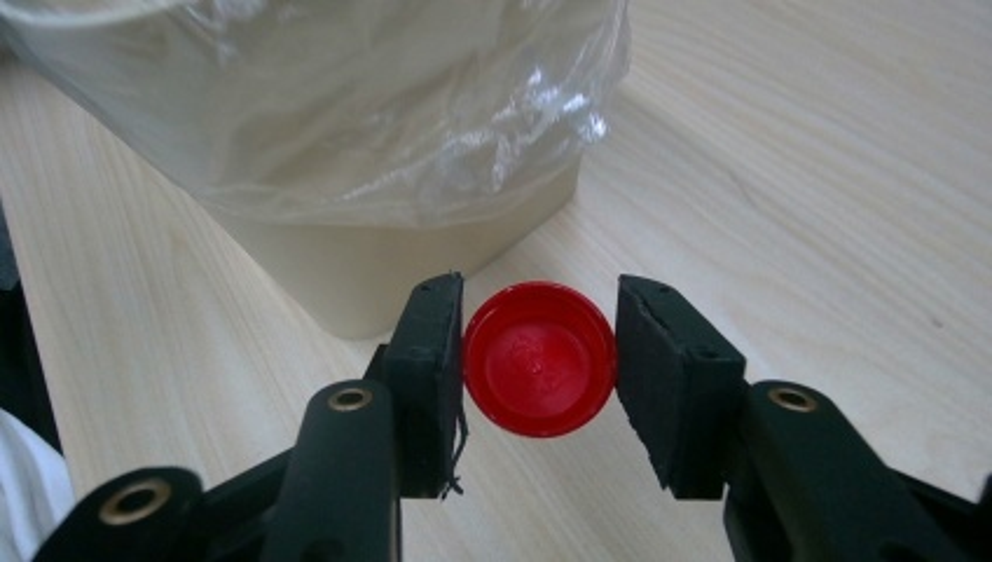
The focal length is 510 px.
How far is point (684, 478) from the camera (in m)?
0.08
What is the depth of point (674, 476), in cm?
7.7
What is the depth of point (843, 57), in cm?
27.7
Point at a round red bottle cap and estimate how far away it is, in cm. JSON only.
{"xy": [539, 357], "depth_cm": 9.7}
